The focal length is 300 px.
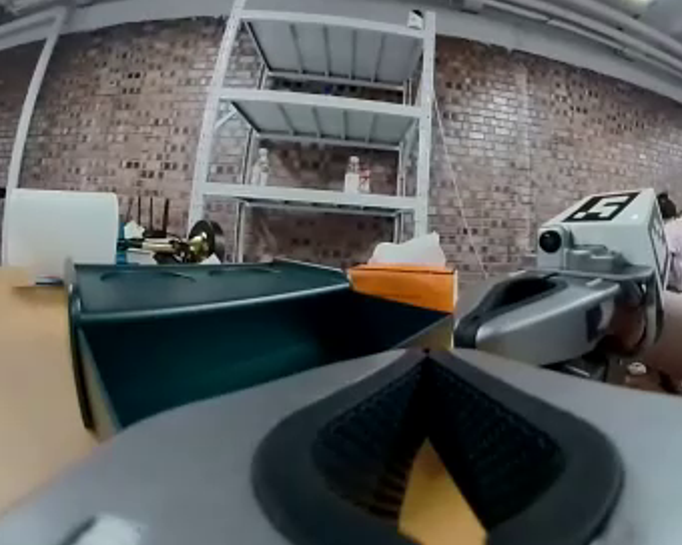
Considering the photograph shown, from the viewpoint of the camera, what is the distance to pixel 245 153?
1.79m

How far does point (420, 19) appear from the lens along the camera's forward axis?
106.7 cm

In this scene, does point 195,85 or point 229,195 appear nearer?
point 229,195

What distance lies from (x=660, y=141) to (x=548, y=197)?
5.188ft

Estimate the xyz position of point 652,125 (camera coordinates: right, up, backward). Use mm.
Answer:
(2828, 1244, -1616)

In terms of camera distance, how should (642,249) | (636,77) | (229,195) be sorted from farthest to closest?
1. (636,77)
2. (229,195)
3. (642,249)

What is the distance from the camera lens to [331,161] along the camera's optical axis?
70.96 inches

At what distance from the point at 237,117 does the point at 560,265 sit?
209.0 cm

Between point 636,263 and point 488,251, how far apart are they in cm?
187.5

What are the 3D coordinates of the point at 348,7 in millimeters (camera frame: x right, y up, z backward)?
(-54, 1917, -1714)

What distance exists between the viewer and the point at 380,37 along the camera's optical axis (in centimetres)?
118.6

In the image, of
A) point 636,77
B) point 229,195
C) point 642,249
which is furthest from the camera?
point 636,77

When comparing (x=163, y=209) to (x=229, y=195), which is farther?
(x=163, y=209)

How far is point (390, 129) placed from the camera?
1.47m

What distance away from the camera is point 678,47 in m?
1.03

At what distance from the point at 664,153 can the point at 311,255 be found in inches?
128.71

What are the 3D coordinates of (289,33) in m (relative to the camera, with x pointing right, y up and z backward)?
(-0.321, 1.167, -1.248)

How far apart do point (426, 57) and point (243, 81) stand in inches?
50.32

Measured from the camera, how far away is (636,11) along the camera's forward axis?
1.14 m

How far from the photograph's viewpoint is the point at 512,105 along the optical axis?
1.70 meters

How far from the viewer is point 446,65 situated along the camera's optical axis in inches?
66.74

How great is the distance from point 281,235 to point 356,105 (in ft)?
3.10
